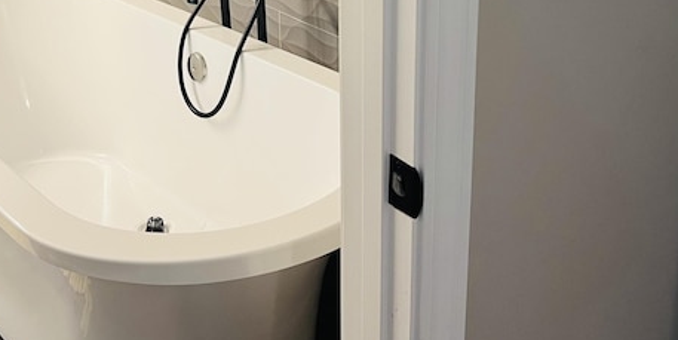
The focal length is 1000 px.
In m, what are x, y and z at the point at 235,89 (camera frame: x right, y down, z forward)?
(-0.26, -0.20, 2.49)

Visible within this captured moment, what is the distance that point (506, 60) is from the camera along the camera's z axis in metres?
1.01

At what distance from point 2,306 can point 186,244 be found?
838mm

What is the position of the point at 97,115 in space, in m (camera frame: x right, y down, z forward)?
(-0.72, -0.16, 3.02)

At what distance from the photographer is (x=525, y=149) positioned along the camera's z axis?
3.55 feet

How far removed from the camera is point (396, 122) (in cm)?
96

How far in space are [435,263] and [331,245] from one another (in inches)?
24.6

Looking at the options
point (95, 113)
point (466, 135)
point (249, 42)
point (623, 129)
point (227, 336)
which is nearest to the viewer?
point (466, 135)

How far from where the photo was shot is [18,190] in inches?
69.1

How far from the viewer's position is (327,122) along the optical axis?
224 cm

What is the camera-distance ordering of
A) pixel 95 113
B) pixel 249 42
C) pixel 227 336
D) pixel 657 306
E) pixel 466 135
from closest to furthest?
pixel 466 135
pixel 657 306
pixel 227 336
pixel 249 42
pixel 95 113

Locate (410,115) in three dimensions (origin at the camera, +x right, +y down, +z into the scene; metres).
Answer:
(0.07, -0.05, 0.95)

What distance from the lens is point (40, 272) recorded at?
6.13 feet

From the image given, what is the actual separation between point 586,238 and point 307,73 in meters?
1.18

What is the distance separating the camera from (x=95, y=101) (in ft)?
9.89

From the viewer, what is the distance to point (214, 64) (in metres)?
2.55

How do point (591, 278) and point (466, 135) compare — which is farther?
point (591, 278)

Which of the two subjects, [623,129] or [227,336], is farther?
[227,336]

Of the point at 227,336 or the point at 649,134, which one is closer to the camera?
the point at 649,134

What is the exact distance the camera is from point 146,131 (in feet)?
9.39

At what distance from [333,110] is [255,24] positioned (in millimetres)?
675

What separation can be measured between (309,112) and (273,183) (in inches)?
9.2

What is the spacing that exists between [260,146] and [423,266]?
146 centimetres
